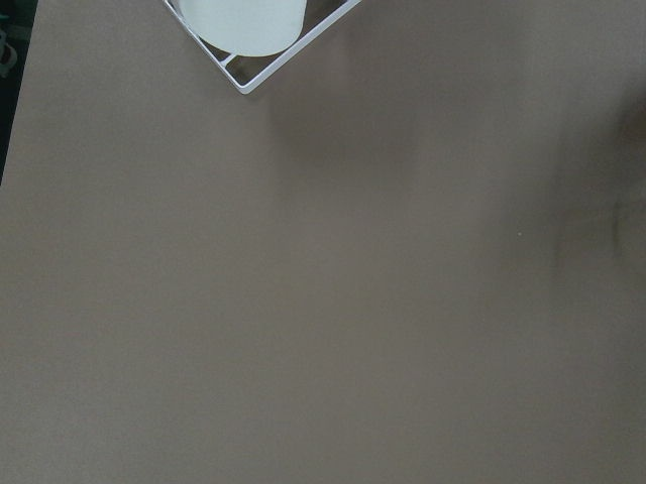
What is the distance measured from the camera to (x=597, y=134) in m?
0.386

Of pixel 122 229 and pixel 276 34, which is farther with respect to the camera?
pixel 122 229

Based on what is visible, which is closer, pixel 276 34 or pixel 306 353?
pixel 276 34

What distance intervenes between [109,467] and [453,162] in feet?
1.196

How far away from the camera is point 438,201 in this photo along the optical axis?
1.251ft

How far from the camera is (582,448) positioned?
1.219 feet

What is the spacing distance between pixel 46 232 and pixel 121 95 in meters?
0.126

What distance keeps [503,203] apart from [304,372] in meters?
0.211

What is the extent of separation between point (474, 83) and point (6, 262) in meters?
0.406

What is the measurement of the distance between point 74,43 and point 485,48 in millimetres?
339

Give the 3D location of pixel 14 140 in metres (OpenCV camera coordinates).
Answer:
(-0.250, -0.084, 0.379)

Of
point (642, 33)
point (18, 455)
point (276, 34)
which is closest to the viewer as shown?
point (276, 34)

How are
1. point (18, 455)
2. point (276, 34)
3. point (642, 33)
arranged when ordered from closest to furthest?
point (276, 34), point (18, 455), point (642, 33)

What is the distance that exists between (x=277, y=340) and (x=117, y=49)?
271 millimetres

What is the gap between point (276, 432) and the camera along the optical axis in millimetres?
369

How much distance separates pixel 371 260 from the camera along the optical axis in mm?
378

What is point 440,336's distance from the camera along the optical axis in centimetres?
37.5

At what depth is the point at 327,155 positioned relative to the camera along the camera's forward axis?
1.254ft

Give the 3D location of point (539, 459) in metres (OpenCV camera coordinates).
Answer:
(0.171, 0.170, 0.371)

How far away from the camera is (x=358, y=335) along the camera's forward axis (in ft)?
1.228

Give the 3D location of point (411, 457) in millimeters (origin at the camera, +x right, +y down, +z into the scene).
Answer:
(69, 167, 369)

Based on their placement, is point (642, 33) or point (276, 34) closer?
point (276, 34)

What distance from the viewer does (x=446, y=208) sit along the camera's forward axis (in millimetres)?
381
